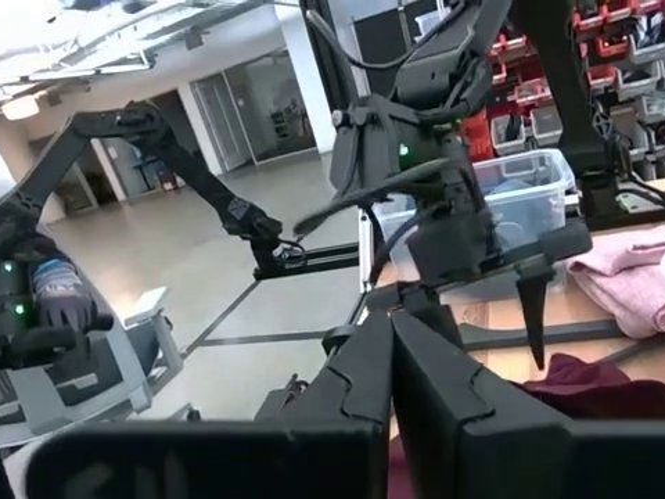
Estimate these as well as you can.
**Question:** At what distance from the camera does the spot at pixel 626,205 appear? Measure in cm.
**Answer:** 67.7 centimeters

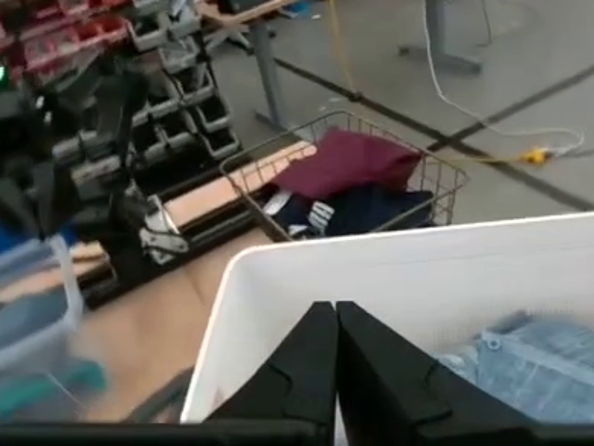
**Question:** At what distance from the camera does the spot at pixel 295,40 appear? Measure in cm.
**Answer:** 404.4 centimeters

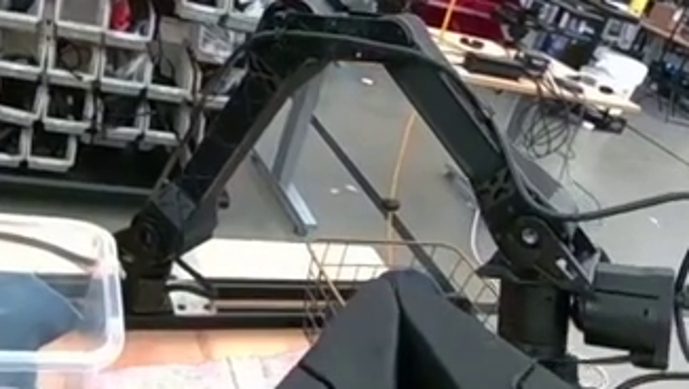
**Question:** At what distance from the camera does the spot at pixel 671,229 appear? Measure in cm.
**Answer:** 401.9 centimeters

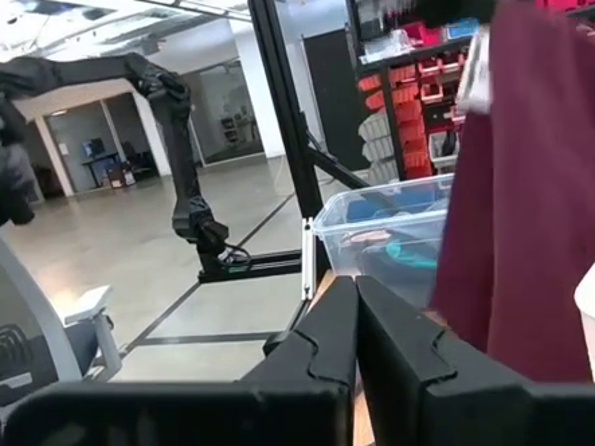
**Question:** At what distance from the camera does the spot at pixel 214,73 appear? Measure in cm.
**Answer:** 548.4 centimeters

